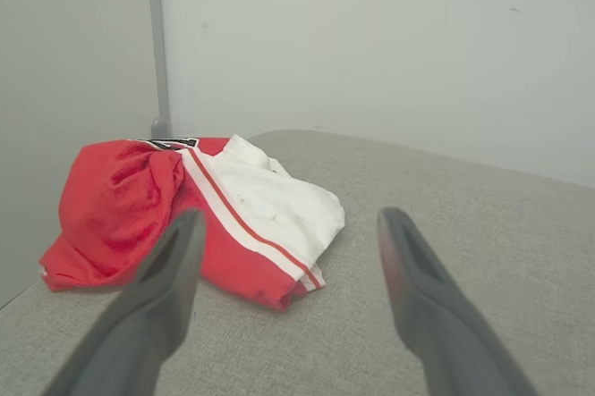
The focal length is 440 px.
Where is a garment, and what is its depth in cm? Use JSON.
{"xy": [140, 181], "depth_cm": 33.2}
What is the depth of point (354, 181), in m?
0.448
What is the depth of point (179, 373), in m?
0.253
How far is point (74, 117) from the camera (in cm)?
71.6
